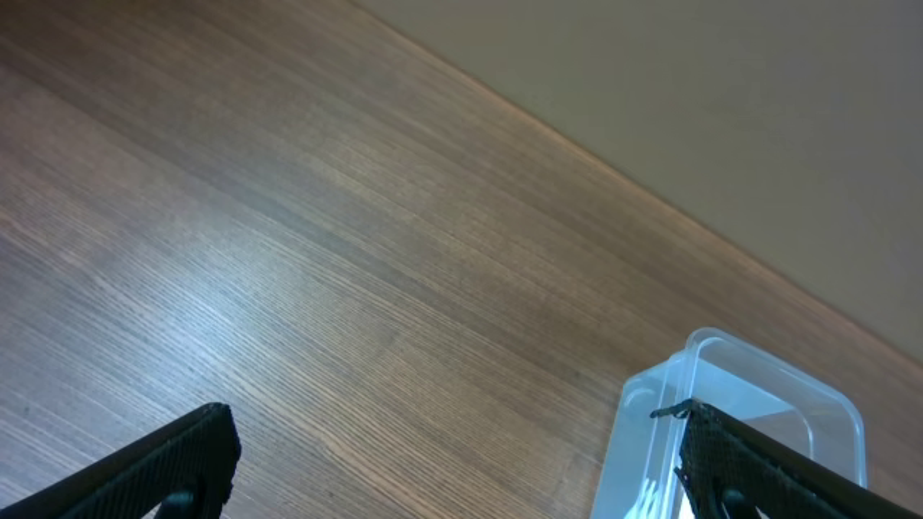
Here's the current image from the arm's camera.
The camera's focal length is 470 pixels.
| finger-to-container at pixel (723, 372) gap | 317mm. |
